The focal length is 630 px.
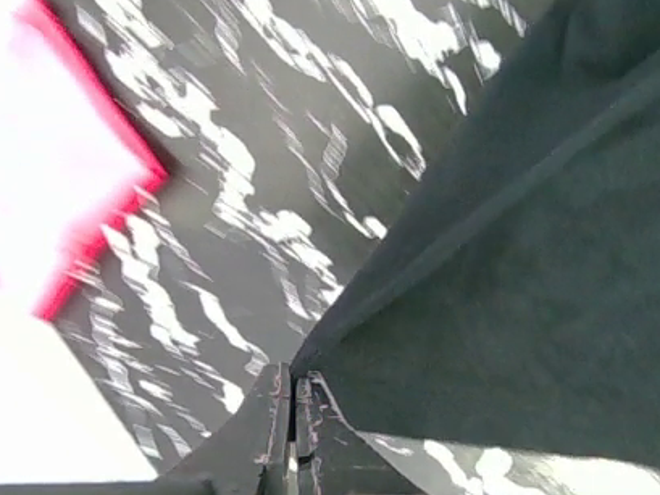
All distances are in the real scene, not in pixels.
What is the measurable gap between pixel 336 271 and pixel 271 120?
0.12 m

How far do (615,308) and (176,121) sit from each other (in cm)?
34.8

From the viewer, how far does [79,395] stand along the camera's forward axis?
1.816 feet

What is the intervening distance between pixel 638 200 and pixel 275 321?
262 mm

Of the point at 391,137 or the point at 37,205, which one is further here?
the point at 37,205

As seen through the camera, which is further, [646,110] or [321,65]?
[321,65]

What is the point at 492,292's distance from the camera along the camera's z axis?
12.94 inches

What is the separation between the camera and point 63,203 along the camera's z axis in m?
0.51

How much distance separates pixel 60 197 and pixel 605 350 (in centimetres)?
42.0

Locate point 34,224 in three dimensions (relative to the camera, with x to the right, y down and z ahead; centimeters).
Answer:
(-25.1, -1.9, 52.7)

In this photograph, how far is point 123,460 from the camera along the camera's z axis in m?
0.54

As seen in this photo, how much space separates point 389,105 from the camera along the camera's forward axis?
43.8 cm

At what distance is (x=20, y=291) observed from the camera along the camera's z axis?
1.772ft

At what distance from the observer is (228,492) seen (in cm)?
7.4

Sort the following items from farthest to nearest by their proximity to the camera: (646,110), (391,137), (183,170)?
1. (183,170)
2. (391,137)
3. (646,110)

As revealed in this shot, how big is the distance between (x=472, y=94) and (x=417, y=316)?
0.17 meters

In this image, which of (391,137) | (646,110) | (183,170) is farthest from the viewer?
(183,170)

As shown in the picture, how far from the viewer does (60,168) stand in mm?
514

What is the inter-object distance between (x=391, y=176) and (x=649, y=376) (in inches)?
7.94

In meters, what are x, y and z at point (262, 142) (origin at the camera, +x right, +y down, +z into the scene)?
(-0.051, -0.078, 0.476)

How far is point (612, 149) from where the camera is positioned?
308 millimetres

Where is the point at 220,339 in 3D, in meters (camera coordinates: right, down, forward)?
(-0.087, 0.073, 0.494)

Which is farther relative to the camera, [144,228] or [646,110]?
[144,228]
